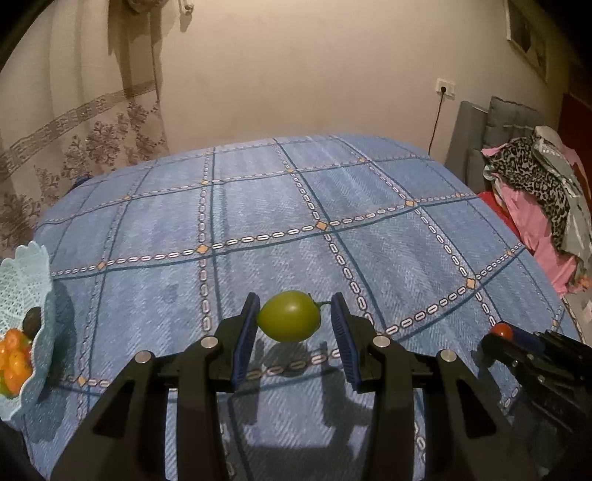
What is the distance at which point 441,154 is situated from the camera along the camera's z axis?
4.010 feet

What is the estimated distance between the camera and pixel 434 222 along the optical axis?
243 millimetres

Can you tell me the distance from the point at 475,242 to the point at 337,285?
0.199 meters

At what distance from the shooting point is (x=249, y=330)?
95mm

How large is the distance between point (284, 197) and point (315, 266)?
10.9 centimetres

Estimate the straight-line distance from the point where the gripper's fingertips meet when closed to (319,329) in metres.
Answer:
0.048

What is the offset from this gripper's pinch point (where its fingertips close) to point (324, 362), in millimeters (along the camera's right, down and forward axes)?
(21, 49, 13)

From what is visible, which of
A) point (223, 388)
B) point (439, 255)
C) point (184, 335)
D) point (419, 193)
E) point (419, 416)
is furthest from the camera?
point (419, 193)

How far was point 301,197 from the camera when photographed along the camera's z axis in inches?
10.84

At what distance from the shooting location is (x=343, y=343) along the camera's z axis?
8.9cm

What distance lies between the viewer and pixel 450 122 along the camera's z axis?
1.062 meters

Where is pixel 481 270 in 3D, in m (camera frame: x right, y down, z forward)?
(0.209, 0.031, 0.190)

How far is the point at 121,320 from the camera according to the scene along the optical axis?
148mm

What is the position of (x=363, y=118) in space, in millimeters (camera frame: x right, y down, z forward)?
(360, -640, 1013)

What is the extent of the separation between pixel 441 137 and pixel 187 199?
1532 millimetres

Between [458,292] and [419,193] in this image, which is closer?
[458,292]

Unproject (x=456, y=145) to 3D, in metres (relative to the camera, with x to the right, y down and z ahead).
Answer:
(1.073, -0.640, 1.120)

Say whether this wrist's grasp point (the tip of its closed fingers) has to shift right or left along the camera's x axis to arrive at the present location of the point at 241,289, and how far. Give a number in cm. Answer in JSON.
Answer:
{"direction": "left", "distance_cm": 4.4}

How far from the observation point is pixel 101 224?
0.741 ft

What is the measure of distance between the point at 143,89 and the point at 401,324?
1.110 m

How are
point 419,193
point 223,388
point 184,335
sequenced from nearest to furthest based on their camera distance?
point 223,388, point 184,335, point 419,193

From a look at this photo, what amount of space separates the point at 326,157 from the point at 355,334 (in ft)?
1.092

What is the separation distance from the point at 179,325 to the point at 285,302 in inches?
4.19

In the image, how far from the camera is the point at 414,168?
1.109 feet

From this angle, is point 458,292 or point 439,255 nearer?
point 458,292

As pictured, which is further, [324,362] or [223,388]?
[324,362]

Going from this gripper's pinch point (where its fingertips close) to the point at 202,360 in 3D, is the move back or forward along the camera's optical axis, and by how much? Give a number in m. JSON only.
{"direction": "back", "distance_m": 0.062}
